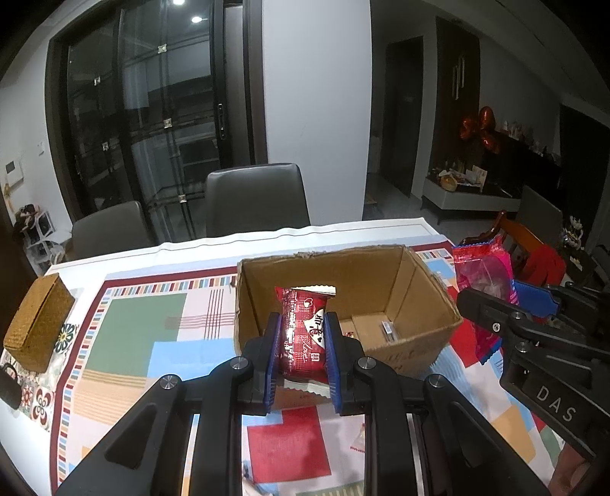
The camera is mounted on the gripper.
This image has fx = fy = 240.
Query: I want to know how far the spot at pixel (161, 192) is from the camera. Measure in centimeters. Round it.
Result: 130 cm
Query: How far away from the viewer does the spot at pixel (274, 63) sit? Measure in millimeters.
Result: 869 mm
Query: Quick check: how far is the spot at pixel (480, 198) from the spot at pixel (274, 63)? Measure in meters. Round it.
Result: 2.33 m
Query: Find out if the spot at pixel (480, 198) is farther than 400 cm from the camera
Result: no
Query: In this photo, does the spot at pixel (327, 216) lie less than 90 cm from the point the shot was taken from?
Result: no
